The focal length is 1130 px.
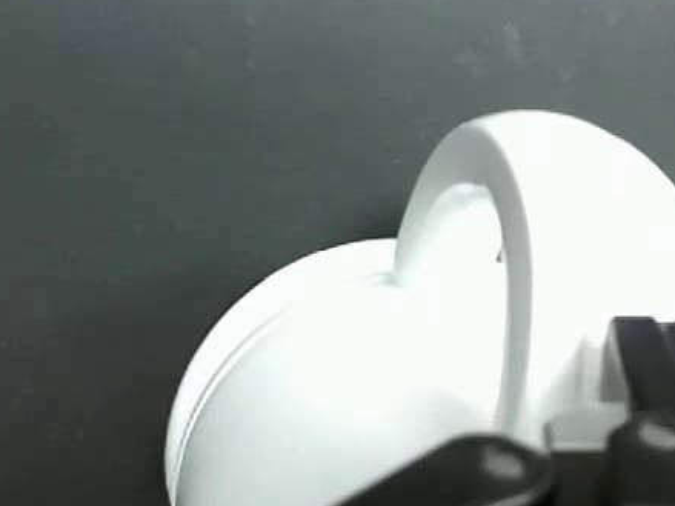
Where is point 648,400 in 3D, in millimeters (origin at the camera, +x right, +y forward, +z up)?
(39, 136, -18)

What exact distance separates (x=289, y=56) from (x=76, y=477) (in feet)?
0.46

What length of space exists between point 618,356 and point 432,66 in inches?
7.54

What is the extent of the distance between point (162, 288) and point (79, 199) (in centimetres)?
3.4

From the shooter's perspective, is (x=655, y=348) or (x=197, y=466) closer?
(x=655, y=348)

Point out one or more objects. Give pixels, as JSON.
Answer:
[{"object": "kettle", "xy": [331, 400]}]

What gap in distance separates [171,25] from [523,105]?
0.10m

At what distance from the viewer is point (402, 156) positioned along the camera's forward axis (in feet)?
1.10

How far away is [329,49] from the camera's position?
32.5 cm

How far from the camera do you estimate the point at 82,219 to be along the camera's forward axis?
12.91 inches

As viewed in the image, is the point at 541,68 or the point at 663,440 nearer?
the point at 663,440

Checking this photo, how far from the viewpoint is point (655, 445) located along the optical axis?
0.12 m

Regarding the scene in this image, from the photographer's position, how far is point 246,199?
1.091ft

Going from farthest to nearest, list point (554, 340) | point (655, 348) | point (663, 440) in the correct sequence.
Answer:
point (554, 340), point (655, 348), point (663, 440)

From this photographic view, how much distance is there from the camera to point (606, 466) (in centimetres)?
12.7

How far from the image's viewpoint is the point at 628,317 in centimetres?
16.2

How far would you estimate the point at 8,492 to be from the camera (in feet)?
1.13

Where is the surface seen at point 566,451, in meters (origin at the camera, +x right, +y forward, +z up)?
(0.027, 0.131, -0.024)
